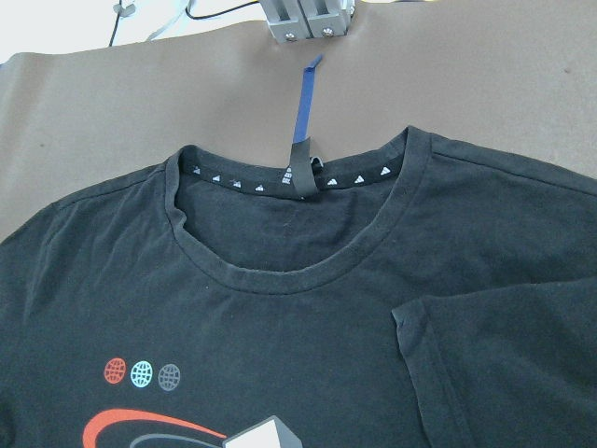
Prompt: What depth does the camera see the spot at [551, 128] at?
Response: 28.2 cm

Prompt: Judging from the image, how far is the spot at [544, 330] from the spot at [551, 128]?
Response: 13.5 cm

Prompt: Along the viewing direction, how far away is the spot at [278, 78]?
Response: 36.7 cm

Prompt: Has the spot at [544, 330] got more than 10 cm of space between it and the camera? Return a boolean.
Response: True

